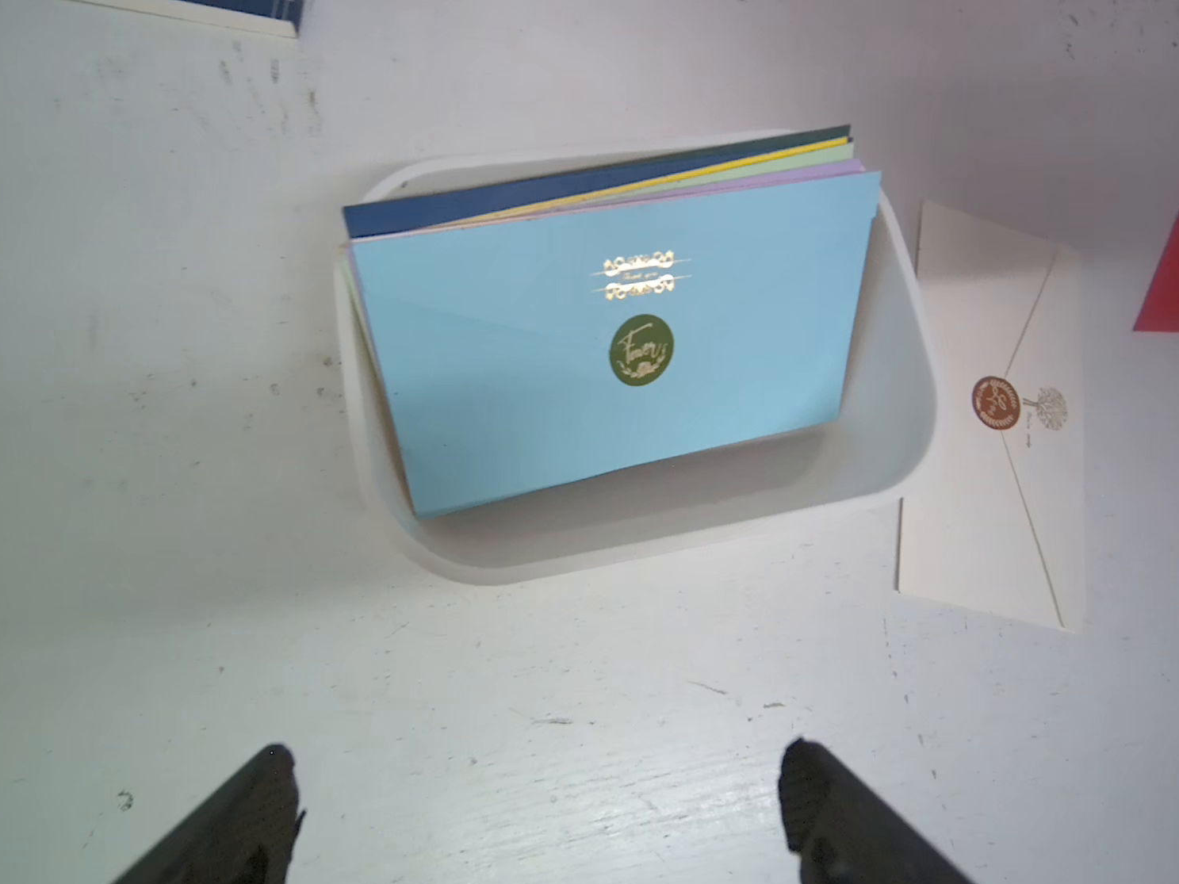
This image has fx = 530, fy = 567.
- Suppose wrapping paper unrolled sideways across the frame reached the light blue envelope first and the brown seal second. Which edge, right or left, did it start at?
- left
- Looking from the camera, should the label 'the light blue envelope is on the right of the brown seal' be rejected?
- yes
